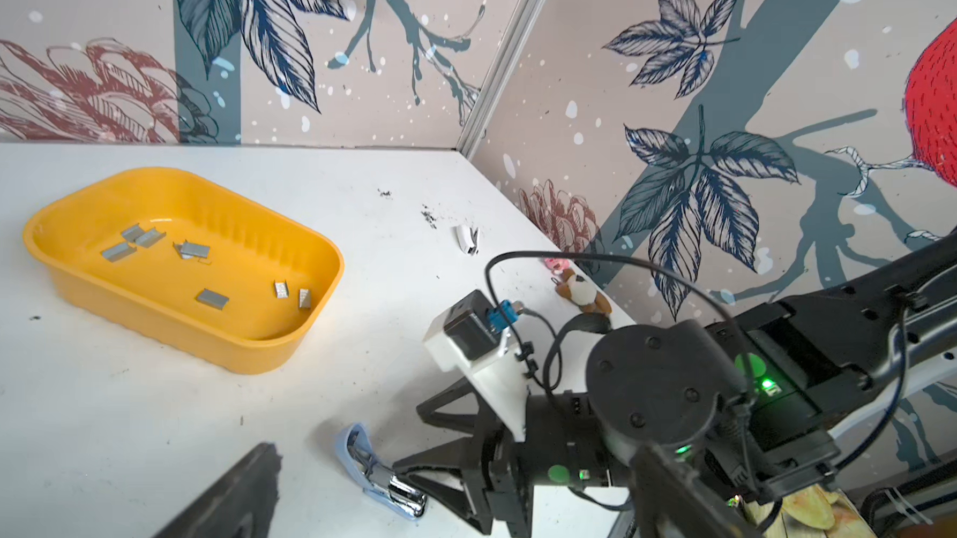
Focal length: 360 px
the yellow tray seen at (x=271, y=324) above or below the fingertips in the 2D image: above
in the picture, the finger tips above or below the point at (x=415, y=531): above
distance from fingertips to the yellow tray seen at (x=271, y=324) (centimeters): 36
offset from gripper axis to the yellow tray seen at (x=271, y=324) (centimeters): 19 to the left, 15 down
